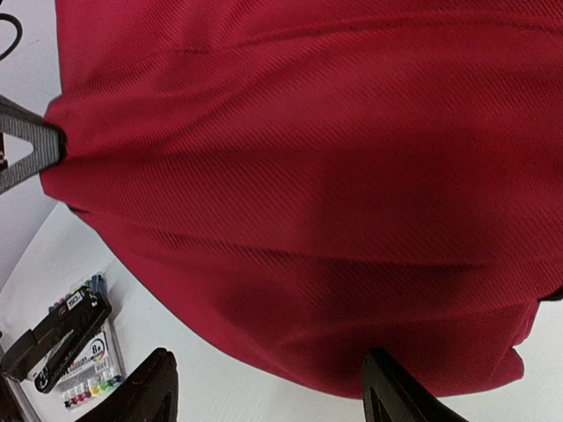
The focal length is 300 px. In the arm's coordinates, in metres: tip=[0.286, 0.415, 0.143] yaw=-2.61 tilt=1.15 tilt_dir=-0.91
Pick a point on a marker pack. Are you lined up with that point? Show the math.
Marker pack: at (88, 369)
Going straight down, the gripper lands at: (287, 366)
Offset right in the image ≈ -0.249 m
Offset up in the image ≈ 0.006 m
Image right, in the arm's axes = (cos(yaw), sin(yaw)) = (cos(-2.61), sin(-2.61)) = (-0.862, -0.507)
Image up, in the arm's axes = (-sin(yaw), cos(yaw)) = (0.507, -0.862)
Move = offset right × image right + offset up × image up = -0.249 × (-0.862, -0.507) + 0.006 × (0.507, -0.862) = (0.218, 0.121) m
New position = tip + move = (0.286, 0.415) + (0.218, 0.121) = (0.504, 0.536) m
Distance to move = √(0.218² + 0.121²) = 0.249 m
Lined up (within 0.02 m)? 0.249 ≥ 0.02, so no
